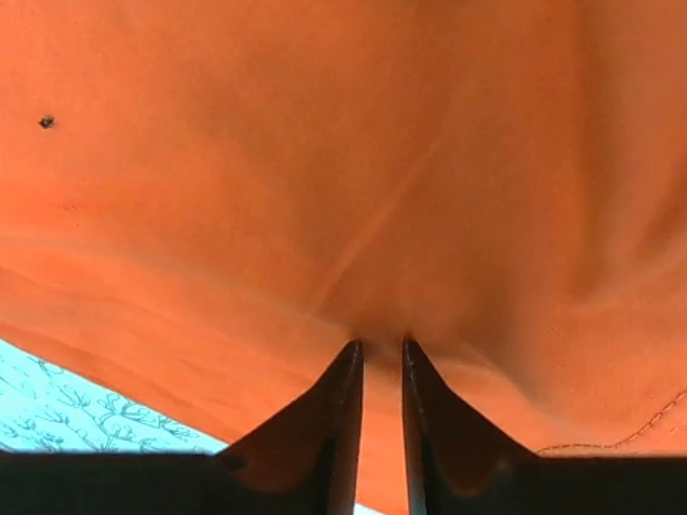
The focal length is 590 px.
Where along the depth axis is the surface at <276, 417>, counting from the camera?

3.7 inches

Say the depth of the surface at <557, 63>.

3.5 inches

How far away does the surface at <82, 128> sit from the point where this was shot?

4.7 inches

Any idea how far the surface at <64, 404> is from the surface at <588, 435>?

7.1 inches

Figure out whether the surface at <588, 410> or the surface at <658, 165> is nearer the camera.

the surface at <658, 165>

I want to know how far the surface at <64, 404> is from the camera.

8.6 inches

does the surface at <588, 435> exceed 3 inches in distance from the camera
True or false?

true

